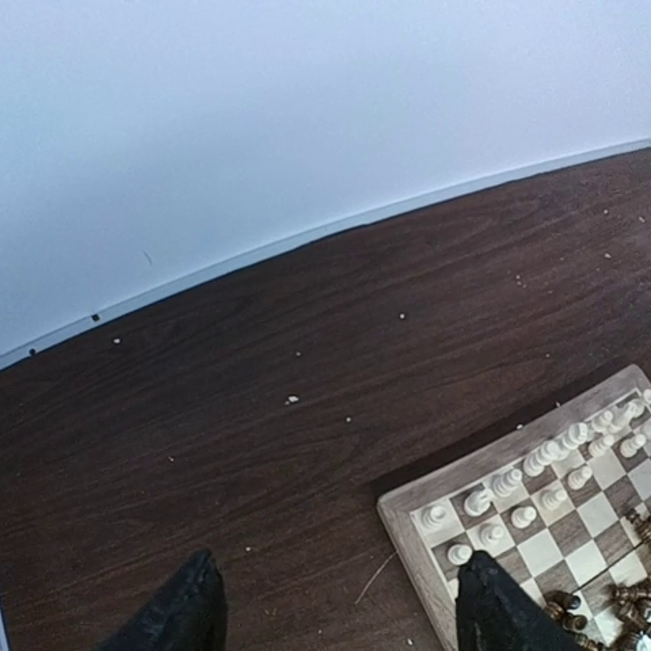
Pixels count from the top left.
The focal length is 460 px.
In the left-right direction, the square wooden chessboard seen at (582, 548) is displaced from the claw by 7.7 in to the right.
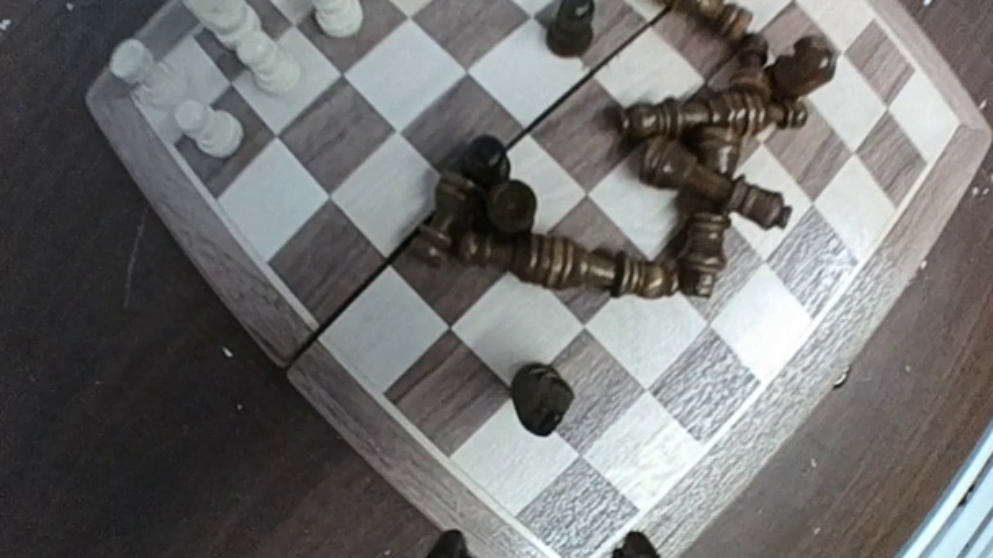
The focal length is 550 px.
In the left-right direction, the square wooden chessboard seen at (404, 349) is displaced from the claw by 1.7 in to the left.
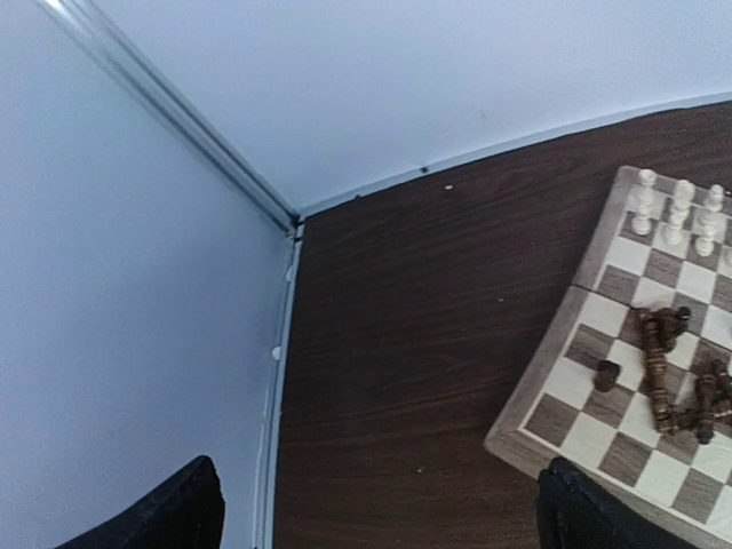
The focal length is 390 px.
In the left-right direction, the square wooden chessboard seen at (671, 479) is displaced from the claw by 7.5 in to the right.
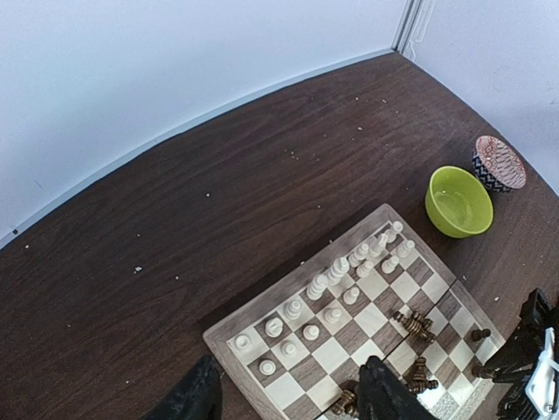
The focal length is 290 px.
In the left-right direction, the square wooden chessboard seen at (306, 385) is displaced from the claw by 0.7 in to the right.
